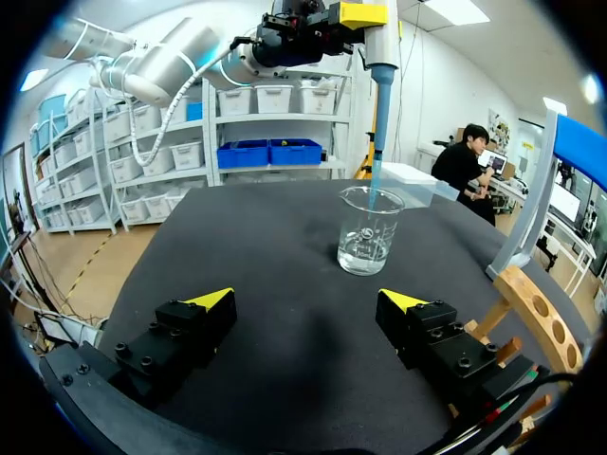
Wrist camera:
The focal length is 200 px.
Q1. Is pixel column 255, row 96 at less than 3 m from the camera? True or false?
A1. True

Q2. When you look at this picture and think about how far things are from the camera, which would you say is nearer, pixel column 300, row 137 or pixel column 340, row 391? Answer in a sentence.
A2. Pixel column 340, row 391 is closer.

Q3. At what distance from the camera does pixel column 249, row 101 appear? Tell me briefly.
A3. Estimated at 1.36 m.

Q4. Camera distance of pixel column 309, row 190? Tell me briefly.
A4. Roughly 0.44 m from the viewpoint.

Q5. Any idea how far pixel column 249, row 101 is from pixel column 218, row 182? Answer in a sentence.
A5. My estimate is 0.72 m.

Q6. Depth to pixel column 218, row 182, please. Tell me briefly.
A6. Maybe 1.55 m.

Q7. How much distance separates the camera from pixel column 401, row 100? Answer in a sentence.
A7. Its depth is about 1.95 m.

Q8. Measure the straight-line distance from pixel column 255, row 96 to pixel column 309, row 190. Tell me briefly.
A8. Estimated: 1.41 m.

